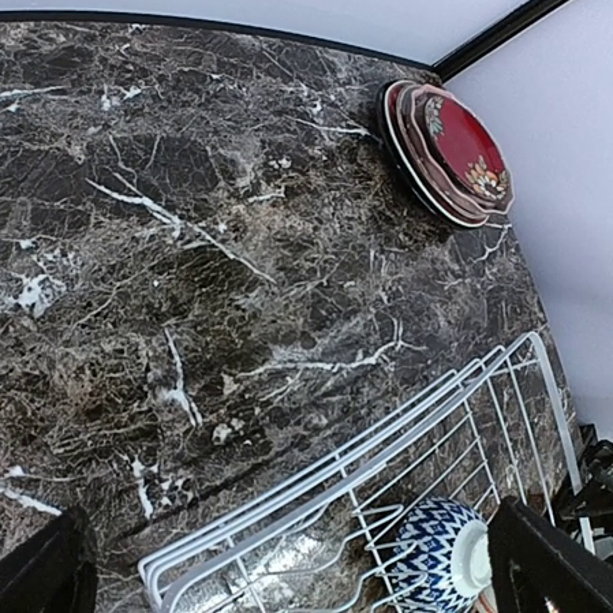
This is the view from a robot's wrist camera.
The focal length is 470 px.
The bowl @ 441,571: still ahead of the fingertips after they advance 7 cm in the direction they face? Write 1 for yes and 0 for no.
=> 1
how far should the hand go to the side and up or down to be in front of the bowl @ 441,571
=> Right: 12.2 cm, down: 24.4 cm
